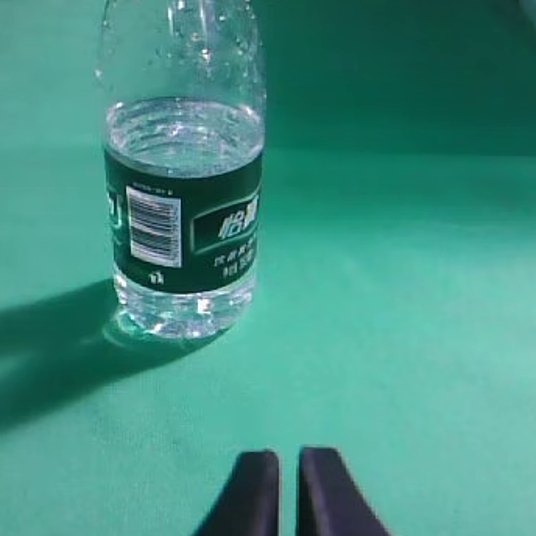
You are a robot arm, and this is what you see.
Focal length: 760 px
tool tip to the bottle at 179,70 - 17.9cm.
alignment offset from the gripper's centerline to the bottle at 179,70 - 3.6cm to the left, 5.4cm up.
